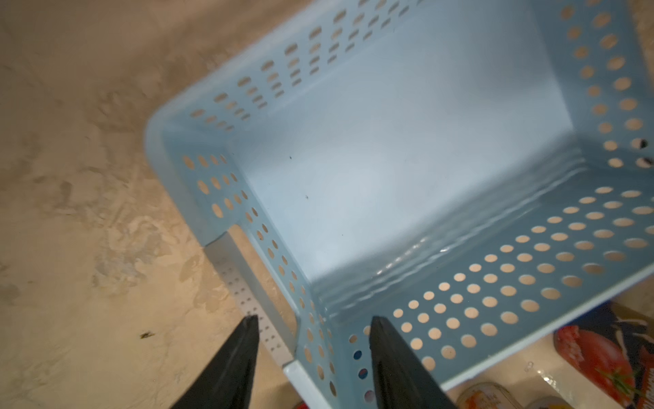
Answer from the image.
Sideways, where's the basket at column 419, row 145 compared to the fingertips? 0.086 m to the right
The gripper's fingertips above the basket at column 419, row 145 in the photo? No
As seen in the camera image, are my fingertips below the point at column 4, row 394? No
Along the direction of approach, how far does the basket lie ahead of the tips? 0.128 m
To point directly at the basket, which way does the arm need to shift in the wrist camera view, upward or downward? Up
